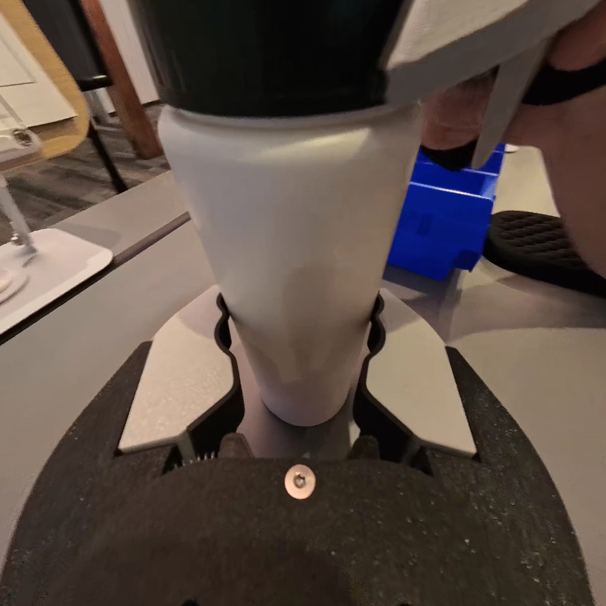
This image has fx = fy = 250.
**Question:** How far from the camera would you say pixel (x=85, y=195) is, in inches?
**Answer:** The camera is 81.8 inches from pixel (x=85, y=195).

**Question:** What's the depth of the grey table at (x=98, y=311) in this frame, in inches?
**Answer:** About 10.4 inches.

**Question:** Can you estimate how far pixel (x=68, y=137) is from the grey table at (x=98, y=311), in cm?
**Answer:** About 16.9 centimeters.

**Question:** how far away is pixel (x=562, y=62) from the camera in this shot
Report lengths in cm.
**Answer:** Its depth is about 7.0 centimeters.

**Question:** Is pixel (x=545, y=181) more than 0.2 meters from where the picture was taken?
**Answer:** yes

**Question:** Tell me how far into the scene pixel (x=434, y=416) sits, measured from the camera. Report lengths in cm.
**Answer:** About 6.6 centimeters from the camera.

